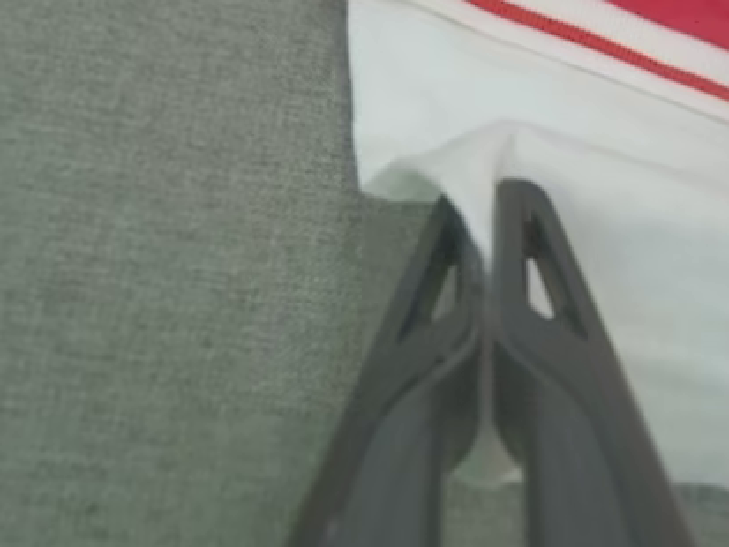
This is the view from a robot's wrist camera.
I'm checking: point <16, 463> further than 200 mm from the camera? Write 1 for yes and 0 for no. 0
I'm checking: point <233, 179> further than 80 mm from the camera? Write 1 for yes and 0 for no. 1
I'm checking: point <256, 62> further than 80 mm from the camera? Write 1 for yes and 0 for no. 1
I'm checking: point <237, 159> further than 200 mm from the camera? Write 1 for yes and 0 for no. 0
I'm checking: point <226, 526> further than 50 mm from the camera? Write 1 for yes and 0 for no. 1
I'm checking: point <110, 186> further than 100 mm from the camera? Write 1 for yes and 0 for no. 1
